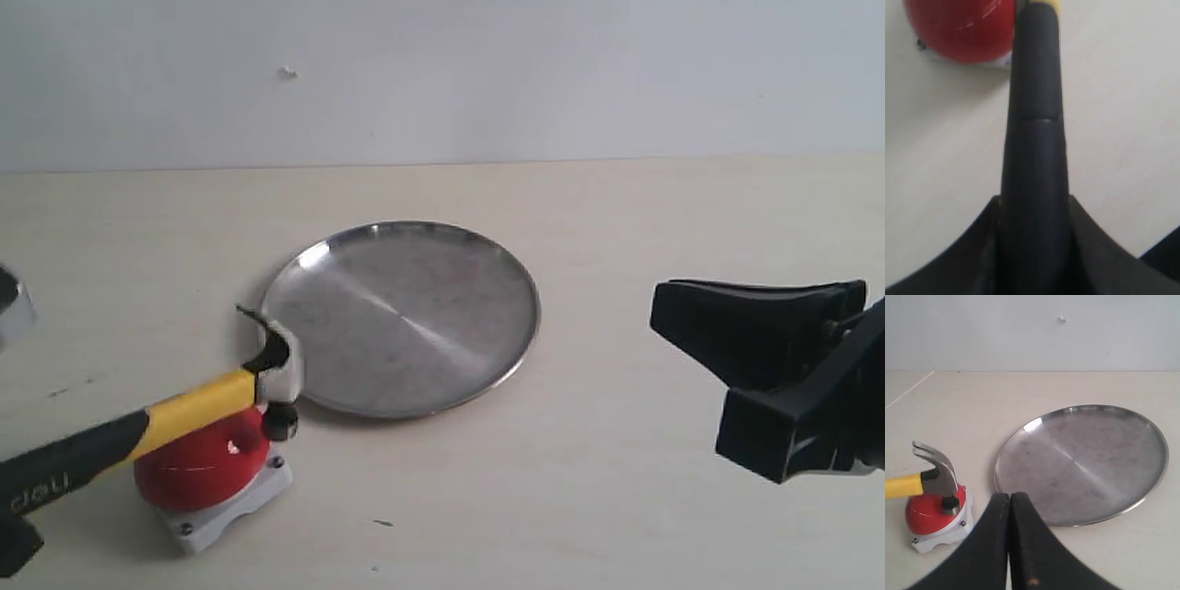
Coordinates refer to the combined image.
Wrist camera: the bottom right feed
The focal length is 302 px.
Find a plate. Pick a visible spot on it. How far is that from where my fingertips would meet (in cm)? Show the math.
Where the fingertips would meet: at (1012, 516), depth ≈ 12.0 cm
Plate: at (1083, 457), depth ≈ 46.5 cm
Forward = object depth − fingertip depth = 46.5 − 12.0 = 34.5 cm
Right of the fingertips ≈ 11.4 cm
Down from the fingertips ≈ 0.6 cm
Distance = √(forward² + right² + down²) = √(34.5² + 11.4² + 0.6²) = 36.3 cm
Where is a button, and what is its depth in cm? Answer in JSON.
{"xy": [926, 517], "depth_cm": 39.2}
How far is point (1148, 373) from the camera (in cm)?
58.4
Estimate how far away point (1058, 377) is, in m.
0.689
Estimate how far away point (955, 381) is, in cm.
86.7
